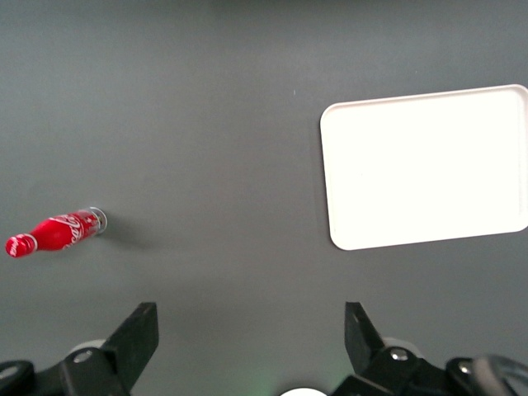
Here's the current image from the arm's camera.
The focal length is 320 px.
With respect to the gripper tips, the lateral displacement of the bottle is 0.297 meters to the left.
Projected onto the approach axis, the distance from the fingertips to the bottle comes to 0.301 meters.
